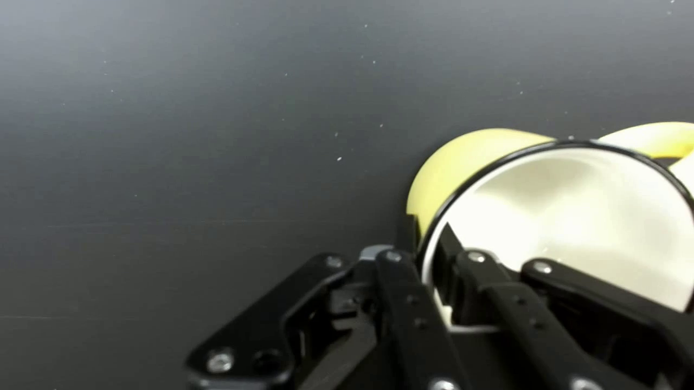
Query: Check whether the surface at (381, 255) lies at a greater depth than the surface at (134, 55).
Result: no
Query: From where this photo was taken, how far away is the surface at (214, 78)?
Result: 0.203 m
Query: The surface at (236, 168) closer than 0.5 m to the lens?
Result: yes
